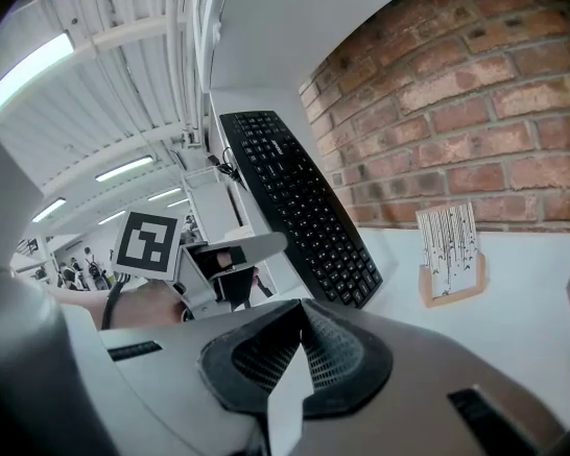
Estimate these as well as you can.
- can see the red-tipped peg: N
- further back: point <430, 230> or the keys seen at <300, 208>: keys seen at <300, 208>
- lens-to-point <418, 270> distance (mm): 235
